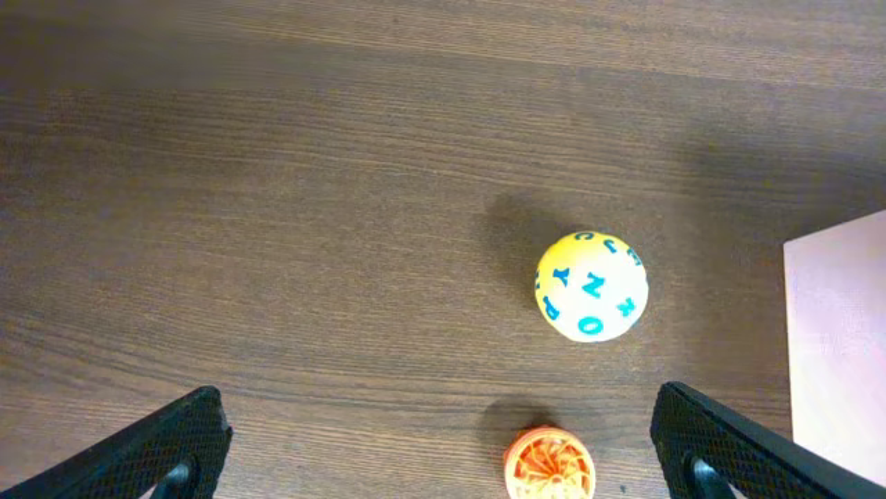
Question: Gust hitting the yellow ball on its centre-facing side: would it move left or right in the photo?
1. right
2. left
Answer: 1. right

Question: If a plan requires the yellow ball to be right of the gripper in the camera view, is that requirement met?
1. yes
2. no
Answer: 1. yes

